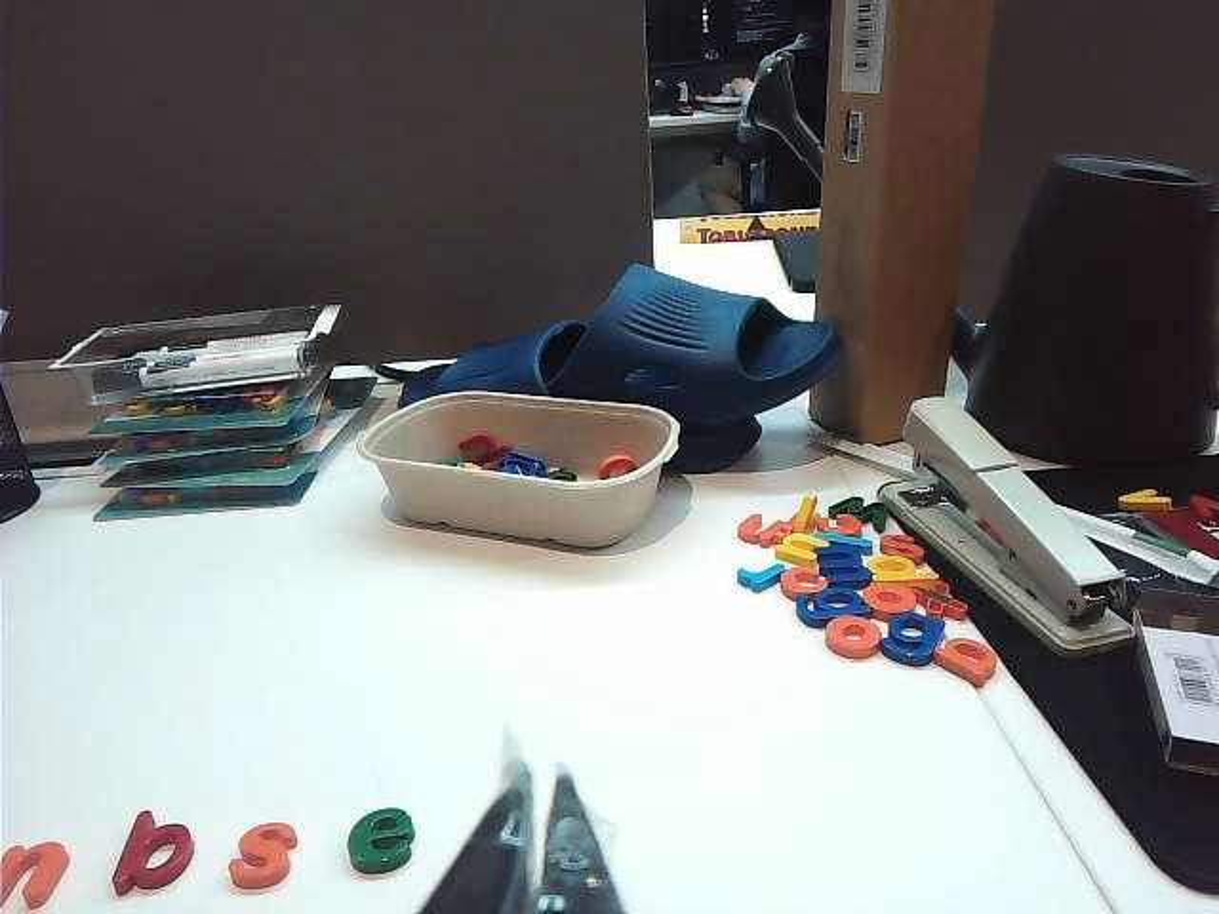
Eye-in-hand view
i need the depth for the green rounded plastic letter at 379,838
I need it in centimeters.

30.4 cm

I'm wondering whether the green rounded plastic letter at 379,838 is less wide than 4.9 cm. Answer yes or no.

yes

